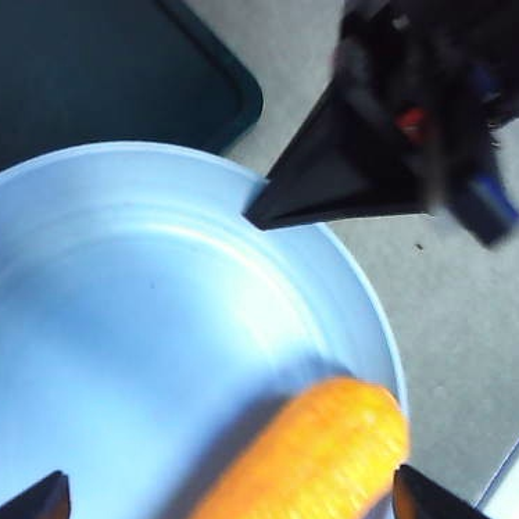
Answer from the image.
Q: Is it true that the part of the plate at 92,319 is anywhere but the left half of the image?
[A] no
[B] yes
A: [A] no
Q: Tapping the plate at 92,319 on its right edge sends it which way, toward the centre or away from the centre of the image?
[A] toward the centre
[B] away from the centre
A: [B] away from the centre
